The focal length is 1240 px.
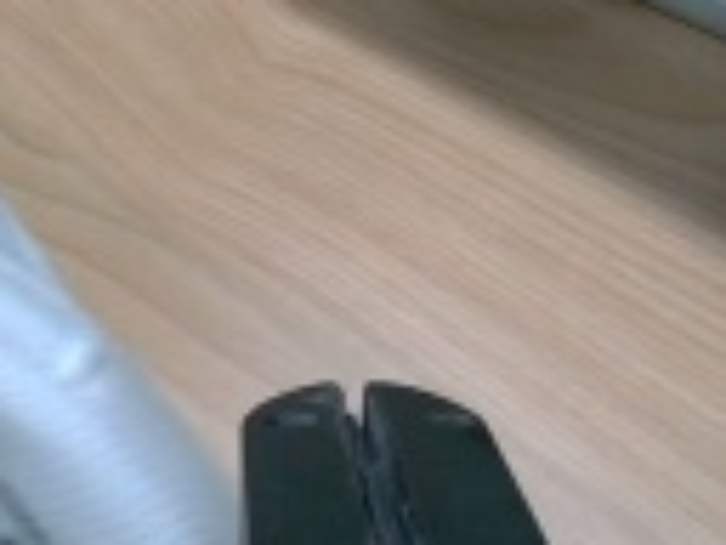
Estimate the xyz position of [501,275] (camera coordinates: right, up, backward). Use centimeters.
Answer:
(2.5, -0.1, -23.2)

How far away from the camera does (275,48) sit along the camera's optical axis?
11.18 inches

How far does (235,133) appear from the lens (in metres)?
0.269

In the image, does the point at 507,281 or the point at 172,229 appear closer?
the point at 507,281

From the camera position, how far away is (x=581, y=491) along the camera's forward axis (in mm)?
201

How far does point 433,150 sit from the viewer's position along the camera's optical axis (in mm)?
255

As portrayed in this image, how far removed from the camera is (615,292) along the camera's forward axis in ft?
0.739

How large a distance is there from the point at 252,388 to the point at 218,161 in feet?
0.196

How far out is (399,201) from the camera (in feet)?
0.814

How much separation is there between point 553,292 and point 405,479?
139 mm

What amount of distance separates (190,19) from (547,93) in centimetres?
8.9

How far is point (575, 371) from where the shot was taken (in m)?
0.216

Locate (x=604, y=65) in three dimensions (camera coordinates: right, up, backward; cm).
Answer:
(4.8, 4.1, -26.2)

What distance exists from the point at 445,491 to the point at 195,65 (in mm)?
209

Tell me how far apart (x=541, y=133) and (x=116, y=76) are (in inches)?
3.95

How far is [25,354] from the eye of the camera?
0.451ft

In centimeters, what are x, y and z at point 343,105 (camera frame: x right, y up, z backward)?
(-0.5, 3.5, -26.8)

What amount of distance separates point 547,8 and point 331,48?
0.153ft

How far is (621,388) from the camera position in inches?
8.37

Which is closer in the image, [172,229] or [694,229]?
[694,229]
